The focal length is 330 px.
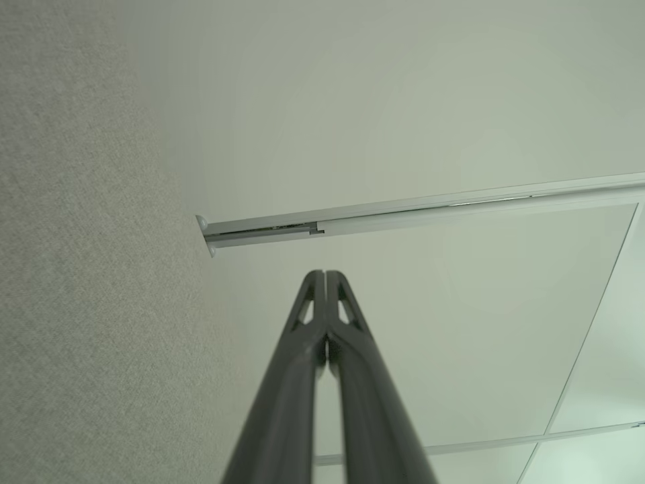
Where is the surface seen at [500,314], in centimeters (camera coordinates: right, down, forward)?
(51.0, 20.8, 90.8)

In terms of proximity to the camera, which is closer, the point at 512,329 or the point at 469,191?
the point at 469,191

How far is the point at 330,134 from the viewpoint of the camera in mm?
677

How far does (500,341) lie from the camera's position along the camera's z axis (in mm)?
956

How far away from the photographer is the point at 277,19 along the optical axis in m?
0.579

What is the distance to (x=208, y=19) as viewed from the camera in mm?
576

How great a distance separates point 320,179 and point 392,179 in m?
0.159

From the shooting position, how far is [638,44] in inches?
24.02

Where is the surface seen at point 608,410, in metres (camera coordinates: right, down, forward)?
(1.082, 0.636, 1.133)

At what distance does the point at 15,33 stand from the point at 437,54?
2.059 feet

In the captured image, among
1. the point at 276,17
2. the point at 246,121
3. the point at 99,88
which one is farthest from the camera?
the point at 246,121

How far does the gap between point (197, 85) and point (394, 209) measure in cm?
47.6

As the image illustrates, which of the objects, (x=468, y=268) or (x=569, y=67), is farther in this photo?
(x=468, y=268)

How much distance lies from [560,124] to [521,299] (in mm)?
464

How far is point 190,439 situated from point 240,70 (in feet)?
1.948

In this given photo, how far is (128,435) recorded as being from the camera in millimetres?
213

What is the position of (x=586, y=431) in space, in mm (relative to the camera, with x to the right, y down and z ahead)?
(1032, 738, 1171)

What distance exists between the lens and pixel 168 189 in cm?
34.5

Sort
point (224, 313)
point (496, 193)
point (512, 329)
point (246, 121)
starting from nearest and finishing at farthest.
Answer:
point (224, 313), point (246, 121), point (496, 193), point (512, 329)

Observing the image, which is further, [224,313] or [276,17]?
[276,17]

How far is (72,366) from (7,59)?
0.555 ft

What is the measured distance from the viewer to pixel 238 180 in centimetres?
71.5

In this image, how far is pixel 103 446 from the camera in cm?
19.2
